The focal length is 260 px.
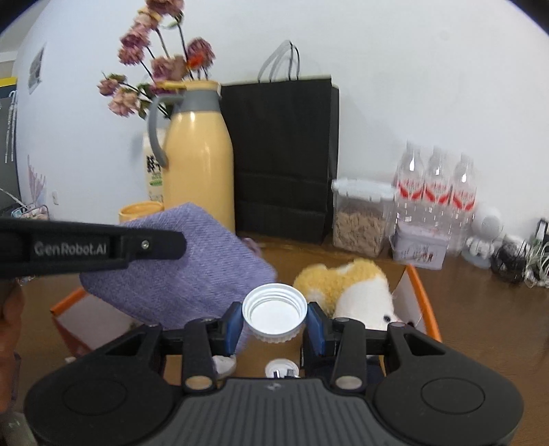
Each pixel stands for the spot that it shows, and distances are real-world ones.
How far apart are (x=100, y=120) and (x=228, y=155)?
2.584ft

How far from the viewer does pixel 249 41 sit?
0.484 m

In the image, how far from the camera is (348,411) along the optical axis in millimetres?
45

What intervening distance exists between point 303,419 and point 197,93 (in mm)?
463

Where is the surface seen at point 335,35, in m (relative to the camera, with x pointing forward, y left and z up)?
(0.416, -0.136, 0.480)

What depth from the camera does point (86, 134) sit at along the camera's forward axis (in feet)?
2.682

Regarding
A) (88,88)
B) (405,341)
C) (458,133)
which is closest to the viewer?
(405,341)

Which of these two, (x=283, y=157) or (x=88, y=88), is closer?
(x=283, y=157)

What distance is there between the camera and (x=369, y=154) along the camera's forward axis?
1.667 feet

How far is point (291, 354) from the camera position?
0.798 feet

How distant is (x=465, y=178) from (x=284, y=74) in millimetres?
462

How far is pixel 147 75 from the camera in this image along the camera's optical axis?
0.613 m

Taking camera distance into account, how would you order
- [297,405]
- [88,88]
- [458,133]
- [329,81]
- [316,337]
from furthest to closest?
[88,88], [458,133], [329,81], [316,337], [297,405]

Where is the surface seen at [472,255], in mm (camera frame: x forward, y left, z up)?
(448, -443, -17)

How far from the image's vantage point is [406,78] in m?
0.405

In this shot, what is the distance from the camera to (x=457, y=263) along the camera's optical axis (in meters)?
0.439

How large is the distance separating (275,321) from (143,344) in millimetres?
75

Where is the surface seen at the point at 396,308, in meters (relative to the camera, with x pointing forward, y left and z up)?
(0.267, -0.141, -0.071)

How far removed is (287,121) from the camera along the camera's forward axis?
0.444 m

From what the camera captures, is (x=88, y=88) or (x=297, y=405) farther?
(x=88, y=88)

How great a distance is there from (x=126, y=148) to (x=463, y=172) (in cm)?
101.1

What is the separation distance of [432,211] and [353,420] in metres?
0.522

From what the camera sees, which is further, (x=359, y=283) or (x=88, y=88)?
(x=88, y=88)
